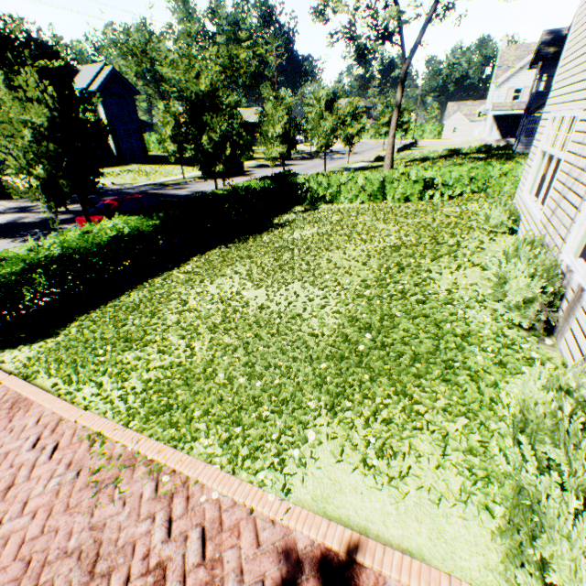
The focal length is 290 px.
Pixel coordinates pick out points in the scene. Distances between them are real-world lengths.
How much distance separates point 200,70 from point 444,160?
29118 mm

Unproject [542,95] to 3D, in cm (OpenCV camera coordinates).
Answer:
(2089, -1652, 2453)

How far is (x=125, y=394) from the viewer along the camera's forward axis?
467 centimetres

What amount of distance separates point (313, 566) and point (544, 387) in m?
2.72

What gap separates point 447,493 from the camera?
2.82 m

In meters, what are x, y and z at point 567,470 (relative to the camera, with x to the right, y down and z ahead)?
(2.14, 1.38, 2.29)

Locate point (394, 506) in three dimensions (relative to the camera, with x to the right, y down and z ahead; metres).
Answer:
(0.99, 2.09, 2.86)

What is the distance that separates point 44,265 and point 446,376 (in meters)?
8.98

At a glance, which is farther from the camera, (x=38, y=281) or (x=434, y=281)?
(x=38, y=281)

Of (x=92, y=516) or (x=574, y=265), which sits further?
(x=574, y=265)

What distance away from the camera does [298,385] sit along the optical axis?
4.31m

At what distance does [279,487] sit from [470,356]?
2.83m

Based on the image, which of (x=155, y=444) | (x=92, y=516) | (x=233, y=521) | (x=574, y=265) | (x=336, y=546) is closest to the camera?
(x=336, y=546)

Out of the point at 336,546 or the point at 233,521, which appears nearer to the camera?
the point at 336,546

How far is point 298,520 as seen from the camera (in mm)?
2785

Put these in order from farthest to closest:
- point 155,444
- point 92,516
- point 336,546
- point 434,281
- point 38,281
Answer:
point 38,281 > point 434,281 > point 155,444 > point 92,516 > point 336,546

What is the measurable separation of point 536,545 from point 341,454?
1.67 m

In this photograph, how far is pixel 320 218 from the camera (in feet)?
42.6

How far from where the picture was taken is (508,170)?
12.4 meters

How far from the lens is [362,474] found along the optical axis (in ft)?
10.4

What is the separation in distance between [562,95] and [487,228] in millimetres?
3211

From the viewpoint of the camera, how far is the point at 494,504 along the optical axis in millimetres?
2660

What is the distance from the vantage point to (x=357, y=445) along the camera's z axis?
340 cm
